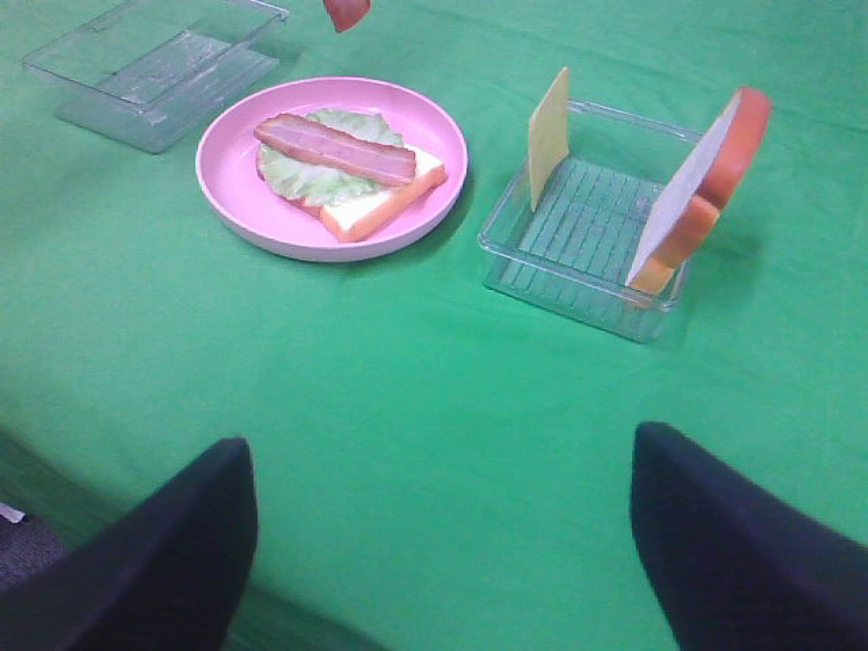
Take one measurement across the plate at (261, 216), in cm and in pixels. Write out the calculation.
Physical span ≈ 20.0 cm
Opposite edges: (197, 169), (465, 169)
Span in pixels = 465 − 197 = 268 px
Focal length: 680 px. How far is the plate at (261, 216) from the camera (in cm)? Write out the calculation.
Depth = focal length × physical span / span in pixels = 680 × 20.0 / 268 = 50.7 cm
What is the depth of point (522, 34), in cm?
71.2
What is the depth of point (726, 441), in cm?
40.5
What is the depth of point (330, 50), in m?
0.672
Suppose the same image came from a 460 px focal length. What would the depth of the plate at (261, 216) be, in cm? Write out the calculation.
Depth = focal length × physical span / span in pixels = 460 × 20.0 / 268 = 34.3 cm
